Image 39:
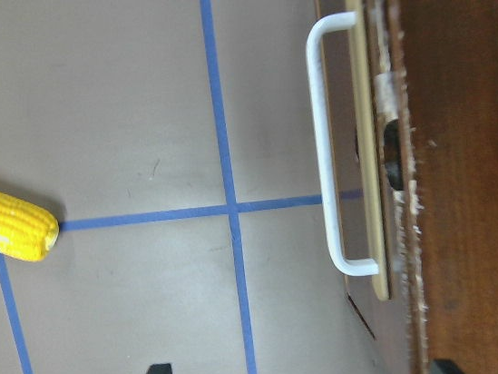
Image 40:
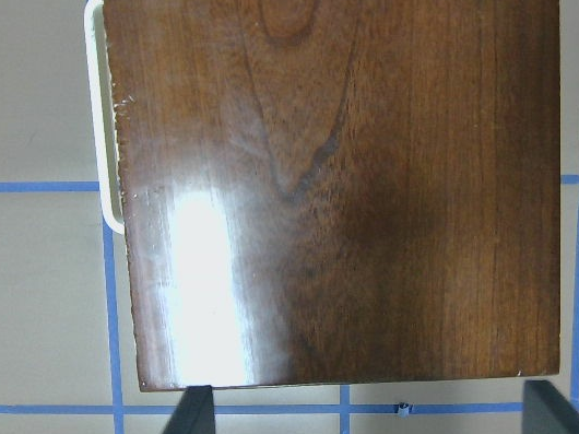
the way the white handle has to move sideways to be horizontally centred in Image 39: left.
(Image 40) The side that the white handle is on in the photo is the left.
